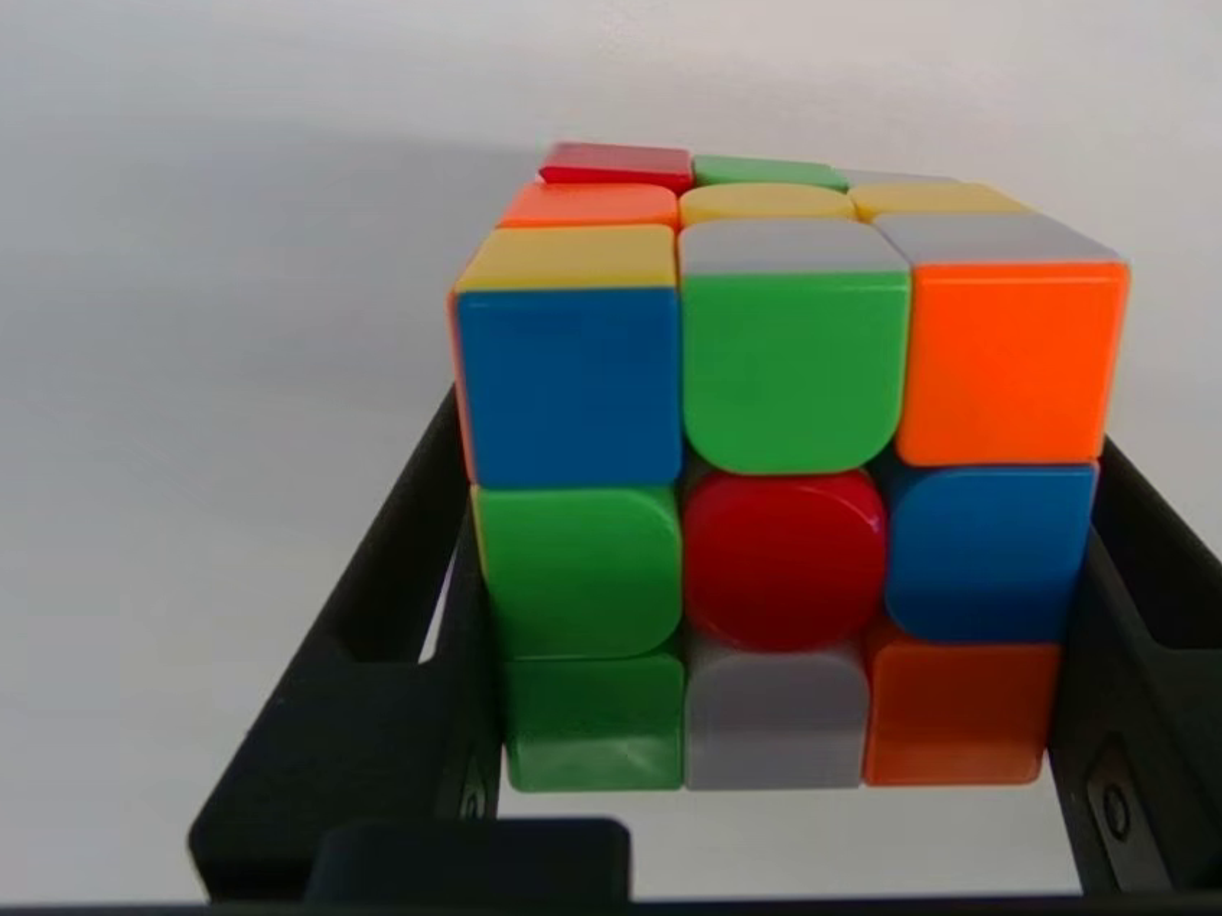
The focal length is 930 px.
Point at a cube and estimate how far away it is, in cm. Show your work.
Position in the image: (1016, 283)
Edges: (911, 339), (1118, 339)
Size in the image = 1118 - 911 = 207 px
Actual size ≈ 1.9 cm
Depth = focal length · actual size / size in the image = 930 · 1.9 / 207 = 8.5 cm
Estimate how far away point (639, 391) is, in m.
0.08
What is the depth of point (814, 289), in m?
0.08
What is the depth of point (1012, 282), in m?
0.08
